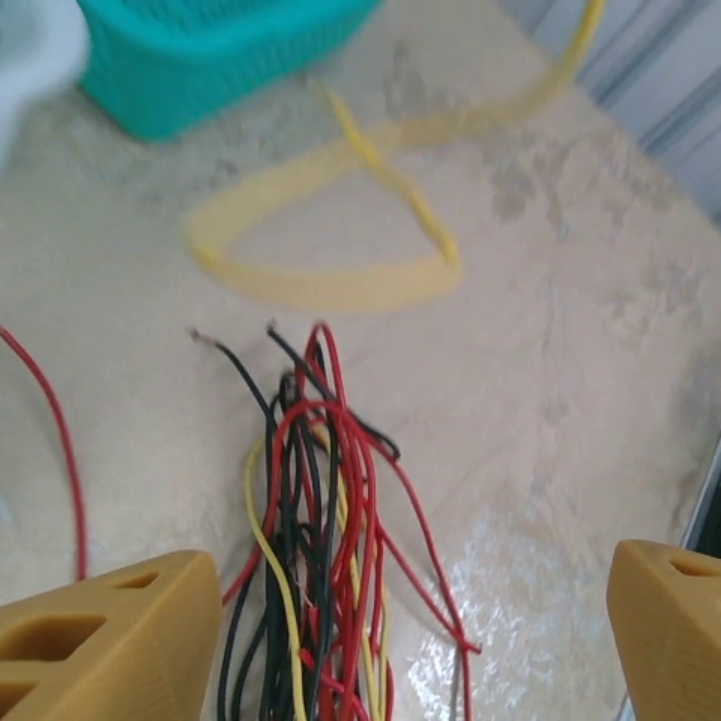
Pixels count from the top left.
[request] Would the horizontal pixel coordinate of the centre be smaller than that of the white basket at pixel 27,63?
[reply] no
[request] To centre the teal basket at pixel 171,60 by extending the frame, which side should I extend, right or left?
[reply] left
